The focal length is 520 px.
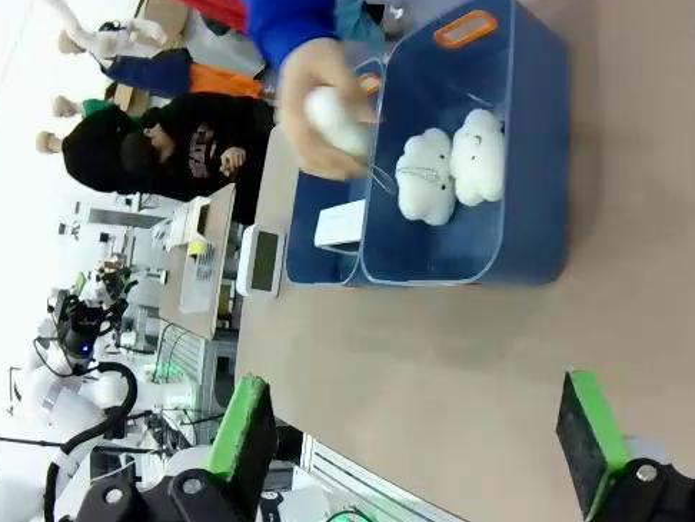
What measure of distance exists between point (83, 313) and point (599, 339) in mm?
867

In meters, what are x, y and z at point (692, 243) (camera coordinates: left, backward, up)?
(-0.256, -0.326, 0.013)

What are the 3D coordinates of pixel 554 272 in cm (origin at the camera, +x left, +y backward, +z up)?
(-18.0, -43.0, -1.0)

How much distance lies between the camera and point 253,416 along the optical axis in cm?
12.3

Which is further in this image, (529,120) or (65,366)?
(65,366)

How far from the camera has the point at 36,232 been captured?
4.344 meters

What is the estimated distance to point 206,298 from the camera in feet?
6.481

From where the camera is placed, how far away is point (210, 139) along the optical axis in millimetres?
2660

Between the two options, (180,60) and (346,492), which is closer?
(346,492)

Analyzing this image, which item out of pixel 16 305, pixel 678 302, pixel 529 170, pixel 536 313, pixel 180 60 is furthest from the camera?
pixel 16 305

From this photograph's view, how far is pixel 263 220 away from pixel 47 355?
1.729ft

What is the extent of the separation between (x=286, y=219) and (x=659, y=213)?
729mm

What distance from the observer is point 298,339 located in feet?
2.828

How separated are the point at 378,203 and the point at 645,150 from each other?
278mm

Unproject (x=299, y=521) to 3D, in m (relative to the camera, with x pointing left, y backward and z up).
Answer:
(0.101, -0.922, -0.505)

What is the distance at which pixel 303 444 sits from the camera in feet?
3.696

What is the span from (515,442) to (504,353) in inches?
3.39

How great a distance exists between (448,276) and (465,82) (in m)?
0.232

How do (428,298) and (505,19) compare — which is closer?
(505,19)

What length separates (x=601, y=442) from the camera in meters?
0.098

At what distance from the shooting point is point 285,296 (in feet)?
3.049

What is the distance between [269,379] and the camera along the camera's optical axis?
940 millimetres

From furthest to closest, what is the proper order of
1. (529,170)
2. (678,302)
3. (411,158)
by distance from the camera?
1. (411,158)
2. (529,170)
3. (678,302)
